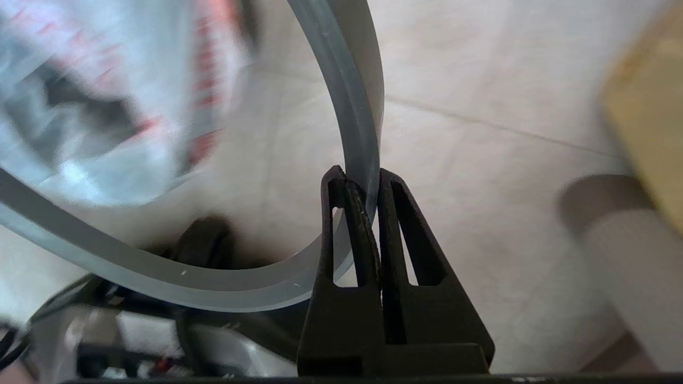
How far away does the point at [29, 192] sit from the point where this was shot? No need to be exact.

around 199mm

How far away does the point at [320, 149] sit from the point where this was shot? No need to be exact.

around 583mm

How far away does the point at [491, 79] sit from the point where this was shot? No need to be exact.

around 494mm

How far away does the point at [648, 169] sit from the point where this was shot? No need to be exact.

around 454mm

